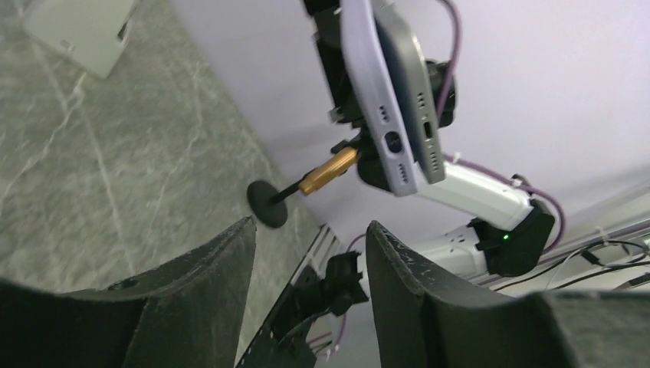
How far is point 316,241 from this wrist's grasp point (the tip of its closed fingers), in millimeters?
660

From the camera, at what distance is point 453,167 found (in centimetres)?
42.2

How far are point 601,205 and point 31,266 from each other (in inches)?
40.12

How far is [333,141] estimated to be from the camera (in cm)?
80.8

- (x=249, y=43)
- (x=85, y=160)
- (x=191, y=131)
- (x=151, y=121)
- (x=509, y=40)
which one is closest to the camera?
(x=85, y=160)

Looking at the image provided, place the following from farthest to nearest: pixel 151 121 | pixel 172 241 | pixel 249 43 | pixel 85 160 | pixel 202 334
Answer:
1. pixel 249 43
2. pixel 151 121
3. pixel 172 241
4. pixel 85 160
5. pixel 202 334

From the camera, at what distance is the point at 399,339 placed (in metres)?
0.082

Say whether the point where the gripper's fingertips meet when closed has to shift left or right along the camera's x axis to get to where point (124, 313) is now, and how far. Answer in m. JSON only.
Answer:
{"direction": "left", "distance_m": 0.026}

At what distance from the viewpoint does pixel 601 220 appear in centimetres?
74.5

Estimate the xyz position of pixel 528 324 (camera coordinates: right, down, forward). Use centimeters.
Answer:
(2.3, 1.6, 3.7)

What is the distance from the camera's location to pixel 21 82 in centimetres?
39.5

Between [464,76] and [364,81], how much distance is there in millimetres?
702

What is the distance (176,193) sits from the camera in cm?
51.1

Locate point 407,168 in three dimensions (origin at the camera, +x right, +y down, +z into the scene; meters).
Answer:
(0.032, -0.007, 0.128)

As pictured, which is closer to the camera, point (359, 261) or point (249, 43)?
point (359, 261)

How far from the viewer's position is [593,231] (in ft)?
2.327

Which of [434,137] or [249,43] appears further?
[249,43]

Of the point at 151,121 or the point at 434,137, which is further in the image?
the point at 151,121

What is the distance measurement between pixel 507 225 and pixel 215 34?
748 mm

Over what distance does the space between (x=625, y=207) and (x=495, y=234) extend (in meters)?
0.510

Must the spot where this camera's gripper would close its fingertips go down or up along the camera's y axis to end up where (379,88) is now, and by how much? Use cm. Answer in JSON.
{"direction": "up", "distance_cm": 4.9}

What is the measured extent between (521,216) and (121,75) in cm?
63.8

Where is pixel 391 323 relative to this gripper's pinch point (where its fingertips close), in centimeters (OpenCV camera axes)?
(2.5, 2.1, -5.8)

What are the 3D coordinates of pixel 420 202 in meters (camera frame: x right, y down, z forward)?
(0.233, 0.040, 0.801)

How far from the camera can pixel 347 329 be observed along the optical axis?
72.1cm

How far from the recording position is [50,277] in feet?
1.063

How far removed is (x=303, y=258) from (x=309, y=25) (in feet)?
1.696
